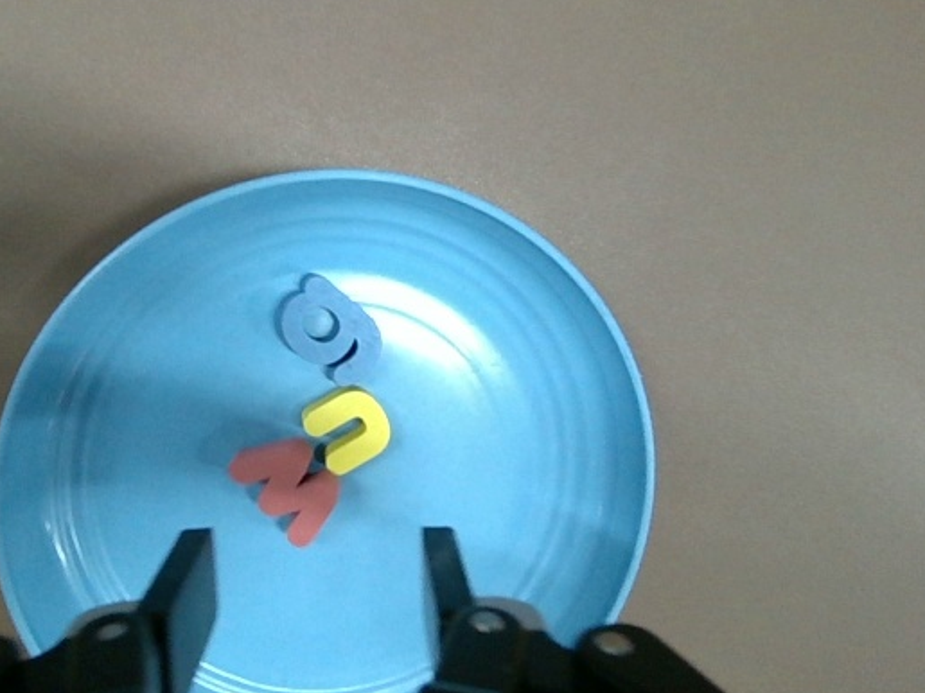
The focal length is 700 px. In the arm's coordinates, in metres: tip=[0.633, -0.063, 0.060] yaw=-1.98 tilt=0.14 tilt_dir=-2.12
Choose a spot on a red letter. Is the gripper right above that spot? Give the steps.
Red letter: at (286, 487)
Where the gripper would land: (303, 476)
Error right in the picture ≈ -0.006 m
Error up in the picture ≈ -0.002 m
Picture right, in the arm's axes = (cos(yaw), sin(yaw)) = (cos(-1.98), sin(-1.98)) = (-0.398, -0.917)
Picture up, in the arm's axes = (-sin(yaw), cos(yaw)) = (0.917, -0.398)
Move = error right · picture right + error up · picture up = -0.006 · (-0.398, -0.917) + (-0.002) · (0.917, -0.398) = (0.001, 0.006) m
Goal = tip + move = (0.633, -0.063) + (0.001, 0.006) = (0.634, -0.057) m
Distance to move = √(0.001² + 0.006²) = 0.006 m
Lined up (within 0.02 m)? 0.006 < 0.02, so yes
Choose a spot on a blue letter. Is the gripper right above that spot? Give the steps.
Blue letter: at (329, 327)
Where the gripper would land: (303, 476)
Error right in the picture ≈ 0.009 m
Error up in the picture ≈ 0.047 m
Picture right, in the arm's axes = (cos(yaw), sin(yaw)) = (cos(-1.98), sin(-1.98)) = (-0.398, -0.917)
Picture up, in the arm's axes = (-sin(yaw), cos(yaw)) = (0.917, -0.398)
Move = error right · picture right + error up · picture up = 0.009 · (-0.398, -0.917) + 0.047 · (0.917, -0.398) = (0.040, -0.027) m
Goal = tip + move = (0.633, -0.063) + (0.040, -0.027) = (0.673, -0.090) m
Distance to move = √(0.040² + (-0.027)²) = 0.048 m
Lined up (within 0.02 m)? 0.048 ≥ 0.02, so no
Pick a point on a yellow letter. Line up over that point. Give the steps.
Yellow letter: at (374, 429)
Where the gripper would land: (303, 476)
Error right in the picture ≈ 0.022 m
Error up in the picture ≈ 0.015 m
Picture right, in the arm's axes = (cos(yaw), sin(yaw)) = (cos(-1.98), sin(-1.98)) = (-0.398, -0.917)
Picture up, in the arm's axes = (-sin(yaw), cos(yaw)) = (0.917, -0.398)
Move = error right · picture right + error up · picture up = 0.022 · (-0.398, -0.917) + 0.015 · (0.917, -0.398) = (0.005, -0.026) m
Goal = tip + move = (0.633, -0.063) + (0.005, -0.026) = (0.638, -0.089) m
Distance to move = √(0.005² + (-0.026)²) = 0.026 m
Lined up before moving (within 0.02 m)? 0.026 ≥ 0.02, so no
